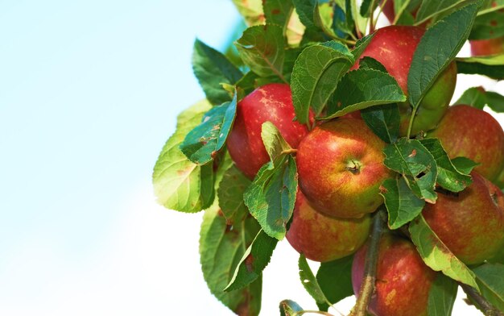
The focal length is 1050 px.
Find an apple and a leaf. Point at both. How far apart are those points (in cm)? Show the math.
Apple: pixel (398, 68), depth ≈ 65.9 cm
Leaf: pixel (182, 170), depth ≈ 73.1 cm
Offset in the image plane ≈ 15.5 cm
Depth offset = 73.1 − 65.9 = 7.2 cm
Total distance = √(offset in the image plane² + depth offset²) = √(15.5² + 7.2²) = 17.1 cm
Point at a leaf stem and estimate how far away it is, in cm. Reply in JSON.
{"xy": [411, 122], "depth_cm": 65.2}
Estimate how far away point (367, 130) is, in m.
0.65
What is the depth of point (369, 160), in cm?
64.3
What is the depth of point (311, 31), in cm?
72.4
